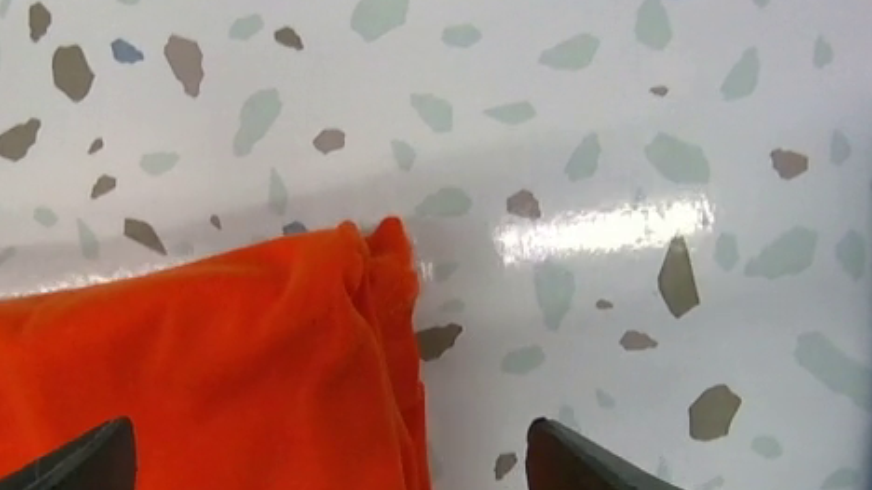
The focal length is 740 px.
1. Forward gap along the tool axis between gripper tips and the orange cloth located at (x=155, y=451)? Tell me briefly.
Looks like 3.1 cm.
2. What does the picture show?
A bright orange-red cloth lies on a shiny white terrazzo-patterned surface, with the dark tips of a gripper at the bottom edge.
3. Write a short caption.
A gripper reaches over a vivid orange-red cloth on a speckled white surface.
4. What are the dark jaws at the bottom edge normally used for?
They are used for gripping and picking up objects.
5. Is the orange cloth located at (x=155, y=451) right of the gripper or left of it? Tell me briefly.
Hmm, left.
